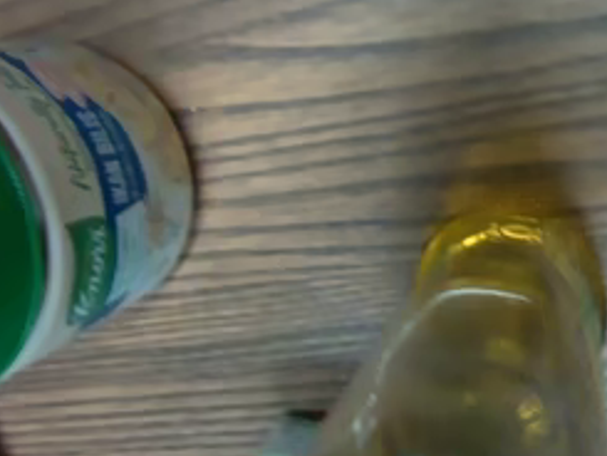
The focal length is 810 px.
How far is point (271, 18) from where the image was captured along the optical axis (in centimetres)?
19.2

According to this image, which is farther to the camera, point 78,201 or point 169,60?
point 169,60

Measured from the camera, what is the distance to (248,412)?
0.22 m

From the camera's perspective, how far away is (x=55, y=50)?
18.9cm

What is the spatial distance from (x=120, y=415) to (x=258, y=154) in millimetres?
84

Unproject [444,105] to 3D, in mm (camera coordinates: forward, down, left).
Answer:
(182, -28, -33)

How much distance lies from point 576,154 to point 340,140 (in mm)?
55

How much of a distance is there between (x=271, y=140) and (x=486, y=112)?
52 millimetres

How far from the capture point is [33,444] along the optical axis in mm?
241

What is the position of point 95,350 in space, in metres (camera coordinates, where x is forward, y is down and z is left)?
(0.227, 0.033, 0.054)

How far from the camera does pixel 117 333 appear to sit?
0.22 m

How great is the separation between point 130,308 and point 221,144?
52mm

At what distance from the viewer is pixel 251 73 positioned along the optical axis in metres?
0.20

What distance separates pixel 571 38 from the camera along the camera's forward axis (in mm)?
170

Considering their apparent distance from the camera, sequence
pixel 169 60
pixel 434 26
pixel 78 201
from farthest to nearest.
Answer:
pixel 169 60 → pixel 434 26 → pixel 78 201

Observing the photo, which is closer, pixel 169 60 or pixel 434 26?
pixel 434 26

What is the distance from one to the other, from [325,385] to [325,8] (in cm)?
9.2

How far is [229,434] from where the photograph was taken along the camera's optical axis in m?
0.22

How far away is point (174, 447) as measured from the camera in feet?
0.74

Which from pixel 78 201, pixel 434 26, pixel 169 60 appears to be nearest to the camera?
pixel 78 201

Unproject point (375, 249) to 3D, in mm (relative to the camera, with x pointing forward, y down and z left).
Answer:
(195, 5, -18)

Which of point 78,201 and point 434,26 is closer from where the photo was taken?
point 78,201

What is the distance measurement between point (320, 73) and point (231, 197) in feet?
0.12
